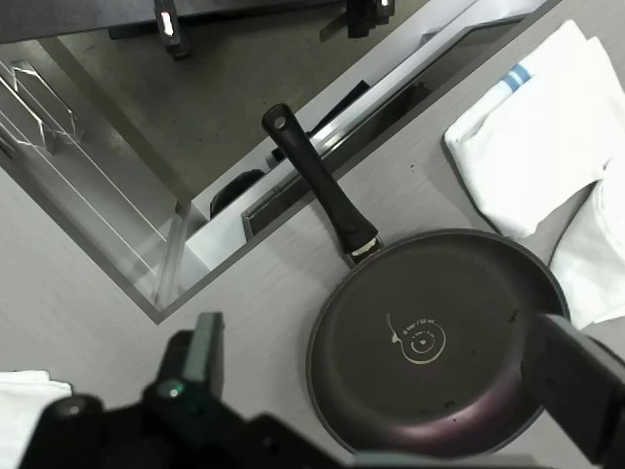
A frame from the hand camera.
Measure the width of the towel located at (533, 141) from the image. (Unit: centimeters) 19.7 cm.
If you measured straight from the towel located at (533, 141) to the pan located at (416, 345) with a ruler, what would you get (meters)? 0.272 m.
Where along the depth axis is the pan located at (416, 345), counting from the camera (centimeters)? 69.4 cm.
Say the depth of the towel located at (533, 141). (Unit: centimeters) 61.3 cm.
